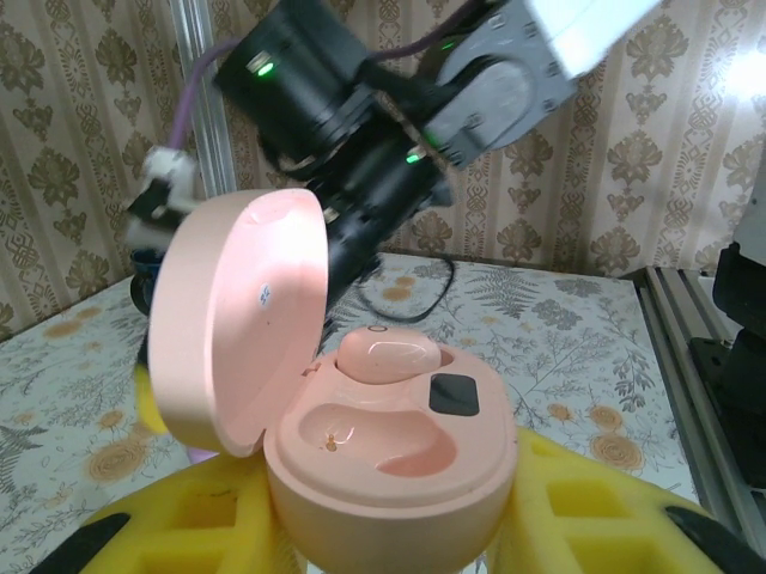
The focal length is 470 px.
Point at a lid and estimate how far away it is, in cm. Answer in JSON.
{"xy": [241, 295], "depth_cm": 7.3}
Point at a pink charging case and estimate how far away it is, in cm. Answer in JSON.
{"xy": [384, 435], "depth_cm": 7.4}
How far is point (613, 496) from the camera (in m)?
0.065
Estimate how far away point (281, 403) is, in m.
0.079
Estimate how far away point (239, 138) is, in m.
0.821
